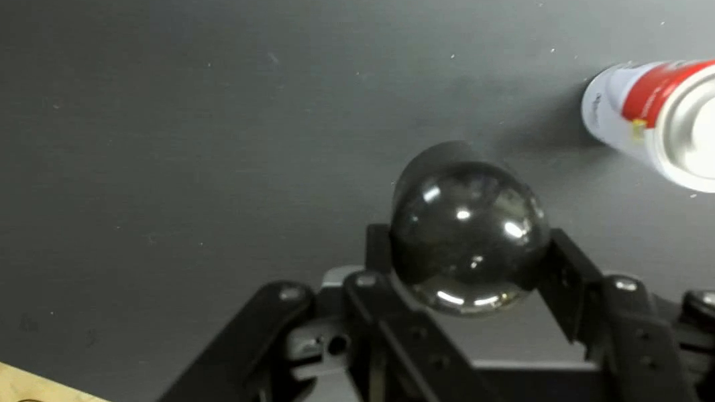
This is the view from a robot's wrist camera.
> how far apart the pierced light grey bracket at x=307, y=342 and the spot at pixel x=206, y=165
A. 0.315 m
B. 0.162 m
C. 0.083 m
A. 0.315 m
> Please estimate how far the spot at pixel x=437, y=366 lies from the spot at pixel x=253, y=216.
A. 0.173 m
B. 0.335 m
B. 0.335 m
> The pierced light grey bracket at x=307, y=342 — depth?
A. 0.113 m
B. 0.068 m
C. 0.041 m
A. 0.113 m
